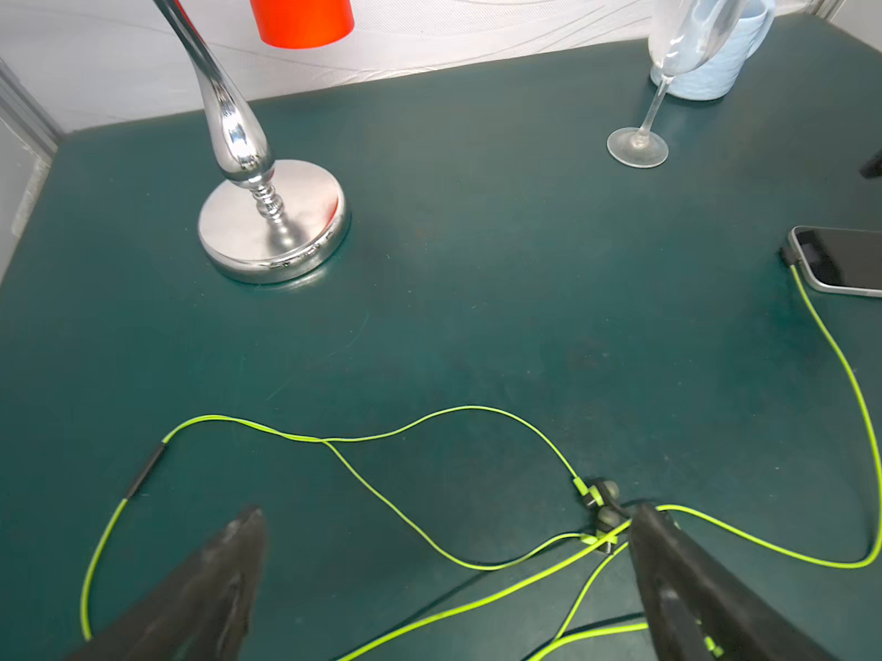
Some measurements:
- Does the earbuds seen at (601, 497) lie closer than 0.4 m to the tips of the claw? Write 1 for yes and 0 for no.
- 1
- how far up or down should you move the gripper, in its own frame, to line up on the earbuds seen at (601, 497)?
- down by 0.118 m
